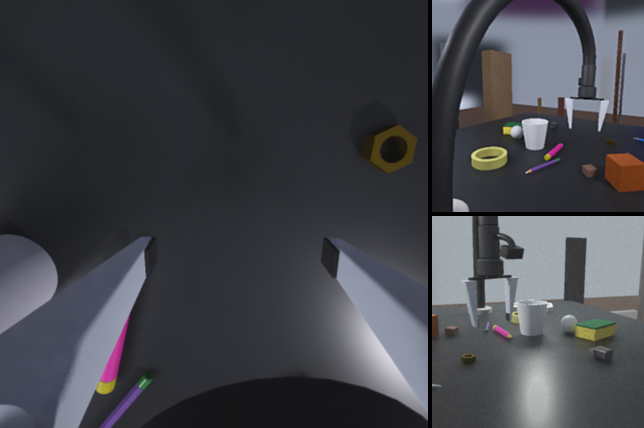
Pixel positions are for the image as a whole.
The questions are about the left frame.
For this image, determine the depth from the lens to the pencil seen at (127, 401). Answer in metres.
It's roughly 0.260 m from the lens.
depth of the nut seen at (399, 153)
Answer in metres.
It's about 0.195 m away.
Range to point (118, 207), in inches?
Close to 8.7 in.
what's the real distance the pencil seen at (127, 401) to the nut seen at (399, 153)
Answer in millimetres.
They're about 278 mm apart.
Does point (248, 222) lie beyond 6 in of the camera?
yes
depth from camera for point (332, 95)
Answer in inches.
About 7.6 in from the camera.
